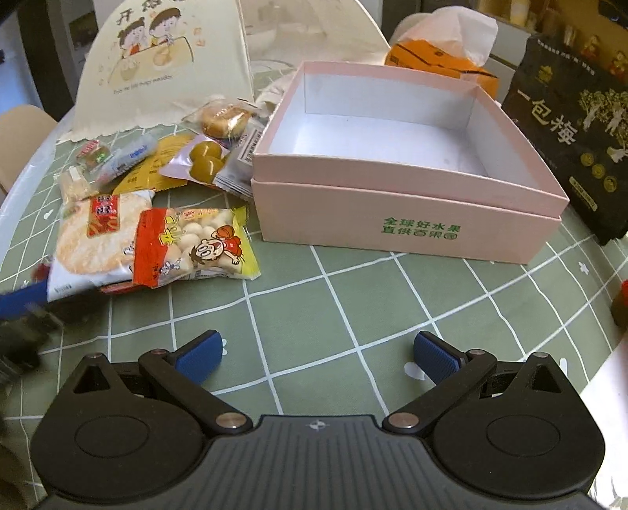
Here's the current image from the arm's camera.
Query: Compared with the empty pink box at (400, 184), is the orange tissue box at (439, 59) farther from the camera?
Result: yes
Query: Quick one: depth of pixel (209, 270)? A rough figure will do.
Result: about 17 cm
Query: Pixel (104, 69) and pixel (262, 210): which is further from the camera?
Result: pixel (104, 69)
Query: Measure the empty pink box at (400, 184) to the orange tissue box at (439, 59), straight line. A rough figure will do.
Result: about 30 cm
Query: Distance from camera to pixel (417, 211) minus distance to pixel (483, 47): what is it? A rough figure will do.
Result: about -9 cm
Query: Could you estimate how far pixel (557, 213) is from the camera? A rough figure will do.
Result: about 14 cm
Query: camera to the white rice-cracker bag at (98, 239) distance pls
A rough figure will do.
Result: about 15 cm
